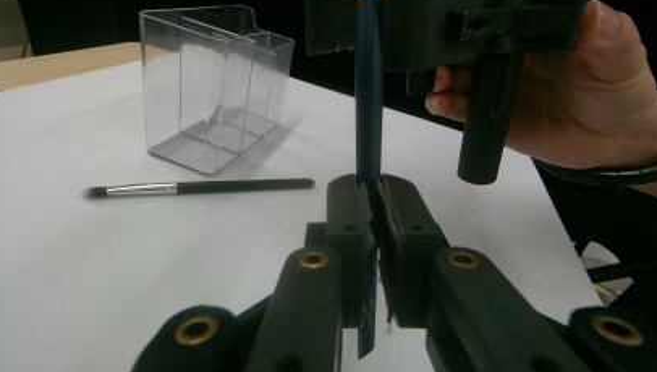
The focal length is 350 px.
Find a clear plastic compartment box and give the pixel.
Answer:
(211,86)

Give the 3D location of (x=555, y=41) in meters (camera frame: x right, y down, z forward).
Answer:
(0.081, -0.051, 0.122)

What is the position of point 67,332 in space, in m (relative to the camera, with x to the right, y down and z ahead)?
(-0.111, 0.062, 0.151)

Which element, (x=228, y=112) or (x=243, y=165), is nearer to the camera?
(x=228, y=112)

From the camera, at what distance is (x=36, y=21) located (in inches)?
40.17

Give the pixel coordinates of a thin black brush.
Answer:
(198, 186)

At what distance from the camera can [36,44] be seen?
3.447 ft

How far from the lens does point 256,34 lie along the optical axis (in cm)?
24.7

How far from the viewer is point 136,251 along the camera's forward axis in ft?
0.635

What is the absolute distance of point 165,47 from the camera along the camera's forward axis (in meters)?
0.222

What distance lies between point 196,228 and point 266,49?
0.143 m

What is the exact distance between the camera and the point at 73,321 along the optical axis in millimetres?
155

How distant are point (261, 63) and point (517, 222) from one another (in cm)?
26.3

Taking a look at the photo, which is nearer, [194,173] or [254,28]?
[194,173]

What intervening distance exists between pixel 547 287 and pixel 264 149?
25.1 cm

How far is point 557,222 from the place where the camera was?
0.336m

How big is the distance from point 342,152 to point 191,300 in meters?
0.209

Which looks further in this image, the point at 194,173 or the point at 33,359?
the point at 194,173

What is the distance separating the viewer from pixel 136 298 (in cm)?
17.1
